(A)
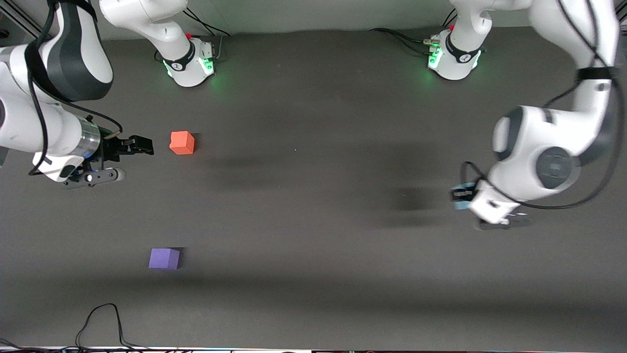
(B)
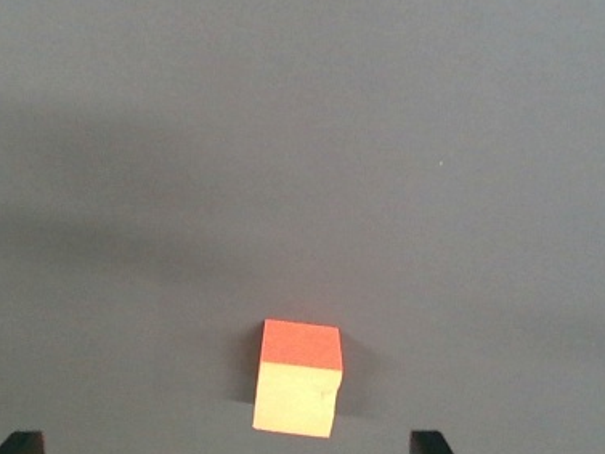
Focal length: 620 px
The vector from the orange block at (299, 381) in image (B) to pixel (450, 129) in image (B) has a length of 21.1 centimeters.
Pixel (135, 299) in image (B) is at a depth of 49.7 centimeters.
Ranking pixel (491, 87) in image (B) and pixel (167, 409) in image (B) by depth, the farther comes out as pixel (167, 409) in image (B).
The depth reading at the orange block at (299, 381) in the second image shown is 45.7 centimeters.
